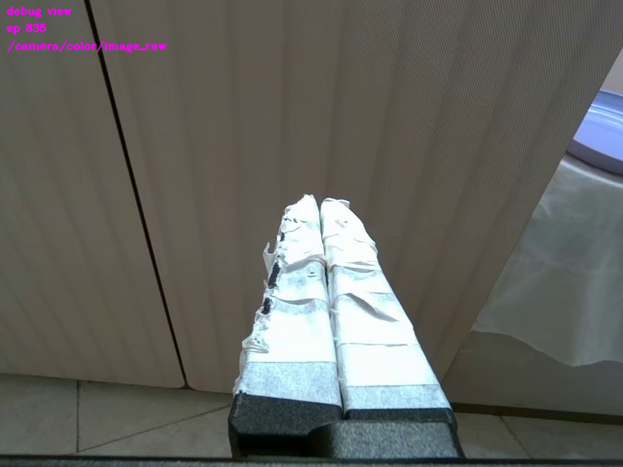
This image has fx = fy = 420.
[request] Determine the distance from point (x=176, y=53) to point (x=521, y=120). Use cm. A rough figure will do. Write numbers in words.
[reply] thirty centimetres
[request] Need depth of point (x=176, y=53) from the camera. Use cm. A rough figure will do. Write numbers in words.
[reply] thirty-five centimetres
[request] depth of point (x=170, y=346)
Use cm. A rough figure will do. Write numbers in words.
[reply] sixty-two centimetres
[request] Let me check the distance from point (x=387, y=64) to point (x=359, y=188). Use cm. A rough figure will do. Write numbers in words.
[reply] twelve centimetres
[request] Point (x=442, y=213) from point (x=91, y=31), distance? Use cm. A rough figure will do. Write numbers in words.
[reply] thirty-seven centimetres
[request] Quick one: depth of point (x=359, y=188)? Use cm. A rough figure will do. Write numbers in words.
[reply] forty-three centimetres
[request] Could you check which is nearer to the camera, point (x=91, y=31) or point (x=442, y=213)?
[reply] point (x=91, y=31)
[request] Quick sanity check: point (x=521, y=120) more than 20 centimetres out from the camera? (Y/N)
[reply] Y
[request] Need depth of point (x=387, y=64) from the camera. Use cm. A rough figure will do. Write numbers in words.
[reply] thirty-five centimetres
